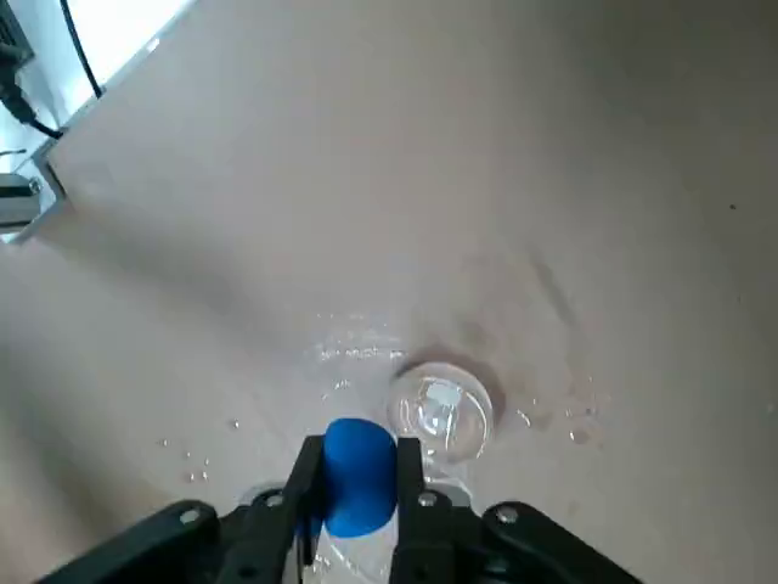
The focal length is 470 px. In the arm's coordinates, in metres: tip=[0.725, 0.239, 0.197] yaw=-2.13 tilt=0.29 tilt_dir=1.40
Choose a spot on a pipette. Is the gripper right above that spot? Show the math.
Pipette: pixel (356, 478)
Spot straight below the gripper: (364, 459)
Gap right in the picture ≈ 0.006 m
Gap up in the picture ≈ 0.009 m, ignoring height (the point only appears below the landing spot because of the viewpoint)
Picture right, in the arm's axes = (cos(yaw), sin(yaw)) = (cos(-2.13), sin(-2.13)) = (-0.531, -0.848)
Picture up, in the arm's axes = (-sin(yaw), cos(yaw)) = (0.848, -0.531)
Move = gap right × picture right + gap up × picture up = 0.006 × (-0.531, -0.848) + 0.009 × (0.848, -0.531) = (0.004, -0.010) m
Target = tip + move = (0.725, 0.239) + (0.004, -0.010) = (0.729, 0.229) m
Distance to move = √(0.004² + (-0.010)²) = 0.011 m
Lined up (within 0.02 m)? 0.011 < 0.02, so yes
